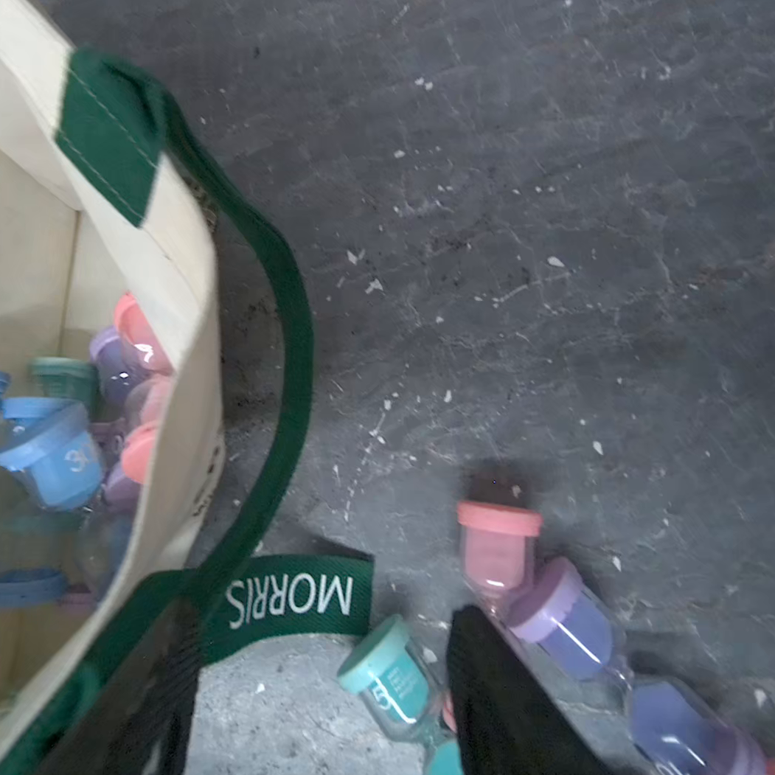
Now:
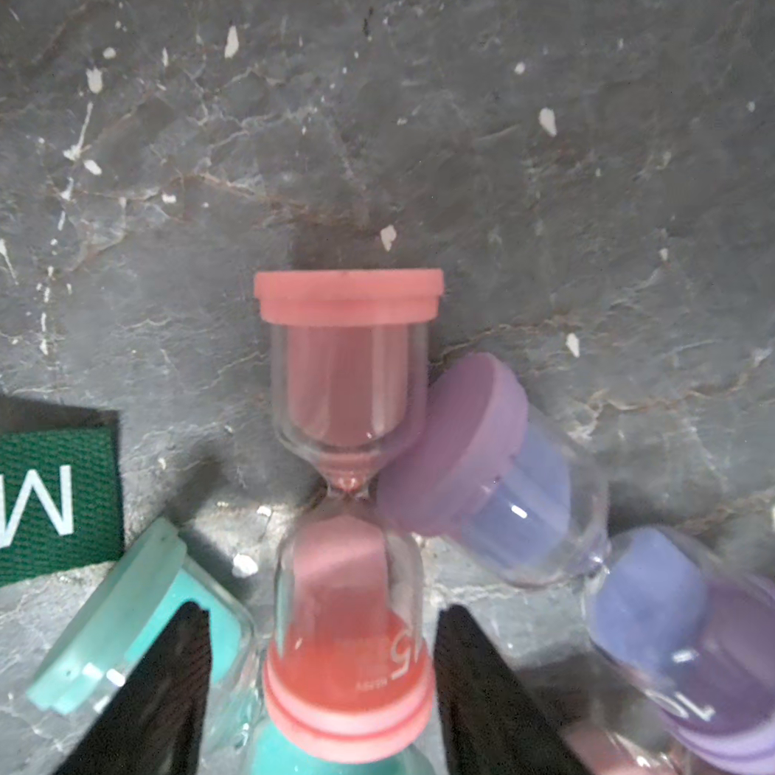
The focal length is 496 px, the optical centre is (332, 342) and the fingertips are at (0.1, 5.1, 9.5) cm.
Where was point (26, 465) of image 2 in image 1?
[335, 573]
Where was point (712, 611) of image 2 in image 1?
[697, 731]
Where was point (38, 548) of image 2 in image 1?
[332, 618]
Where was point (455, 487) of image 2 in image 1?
[546, 621]
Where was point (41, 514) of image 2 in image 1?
[337, 600]
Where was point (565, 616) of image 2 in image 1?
[620, 735]
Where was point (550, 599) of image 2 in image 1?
[610, 721]
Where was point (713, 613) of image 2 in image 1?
[697, 731]
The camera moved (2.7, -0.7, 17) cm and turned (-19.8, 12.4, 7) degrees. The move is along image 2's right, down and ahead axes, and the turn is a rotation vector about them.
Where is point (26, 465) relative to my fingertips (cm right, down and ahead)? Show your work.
Match in image 1: (335, 573)
Lens distortion: small
Corrected for the turn = (335, 573) rotated by (19.8, -12.4, -7) degrees = (246, 393)
Shift in x = 246 − 26 = 220 px
Pixels from centre = 246 − 332 = -86 px
Depth = (focal length × move right − pixels from centre × move ahead) / shift = (496 × 2.7 − (-86) × 17) / 220 = (1339.2 − (-1462)) / 220 = 2801.2 / 220 = 12.7 cm
Right of the camera ≈ -7.8 cm
Down from the camera ≈ 2.9 cm
From the fingertips = (right, down, depth) − fingertips = (-7.8, 2.9, 12.7) − (0.1, 5.1, 9.5) = (-7.9, -2.2, 3.2) cm
Between the fingers? no
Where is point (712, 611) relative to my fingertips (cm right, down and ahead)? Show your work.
Match in image 1: (697, 731)
Lens distortion: small
Corrected for the turn = (697, 731) rotated by (19.8, -12.4, -7) degrees = (536, 452)
Shift in x = 536 − 712 = -176 px
Pixels from centre = 536 − 332 = 204 px
Depth = (focal length × move right − pixels from centre × move ahead) / shift = (496 × 2.7 − 204 × 17) / (-176) = (1339.2 − 3468) / (-176) = -2128.8 / (-176) = 12.1 cm
Right of the camera ≈ 9.3 cm
Down from the camera ≈ 6.1 cm
From the fingertips = (right, down, depth) − fingertips = (9.3, 6.1, 12.1) − (0.1, 5.1, 9.5) = (9.2, 1.0, 2.6) cm
Between the fingers? no
